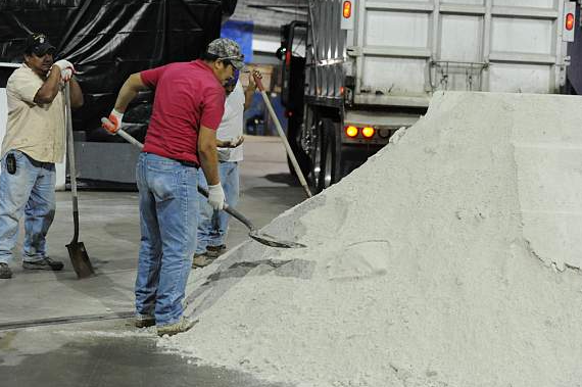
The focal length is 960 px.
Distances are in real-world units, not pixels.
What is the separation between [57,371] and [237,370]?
0.94 m

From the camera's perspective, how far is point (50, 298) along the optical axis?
22.1 ft

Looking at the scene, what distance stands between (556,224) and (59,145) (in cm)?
390

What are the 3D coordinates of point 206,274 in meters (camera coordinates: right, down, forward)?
(-0.60, 0.57, 6.83)

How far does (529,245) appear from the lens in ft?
18.4

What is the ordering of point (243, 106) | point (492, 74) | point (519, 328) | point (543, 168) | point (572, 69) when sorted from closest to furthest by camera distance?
point (519, 328), point (543, 168), point (243, 106), point (492, 74), point (572, 69)

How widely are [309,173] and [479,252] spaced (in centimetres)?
984

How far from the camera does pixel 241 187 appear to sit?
15296 millimetres

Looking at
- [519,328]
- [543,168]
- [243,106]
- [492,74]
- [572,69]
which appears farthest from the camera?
[572,69]

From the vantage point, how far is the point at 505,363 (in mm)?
5006

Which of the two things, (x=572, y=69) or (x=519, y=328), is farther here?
(x=572, y=69)

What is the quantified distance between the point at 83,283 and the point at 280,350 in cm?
255

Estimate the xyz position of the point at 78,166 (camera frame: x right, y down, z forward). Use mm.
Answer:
(-2886, -360, 13028)

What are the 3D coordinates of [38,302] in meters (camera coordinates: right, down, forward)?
(-1.74, 0.75, 6.60)

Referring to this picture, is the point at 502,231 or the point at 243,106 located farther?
the point at 243,106

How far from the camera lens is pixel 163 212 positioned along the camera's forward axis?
18.5 ft

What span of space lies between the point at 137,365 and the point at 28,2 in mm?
8842

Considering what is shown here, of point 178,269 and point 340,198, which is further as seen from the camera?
point 340,198

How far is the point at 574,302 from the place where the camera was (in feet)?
17.5

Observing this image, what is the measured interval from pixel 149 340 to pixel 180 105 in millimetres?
1396

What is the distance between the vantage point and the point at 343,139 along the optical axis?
10727 mm

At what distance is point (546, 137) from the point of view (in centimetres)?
667

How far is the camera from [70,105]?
7888 millimetres
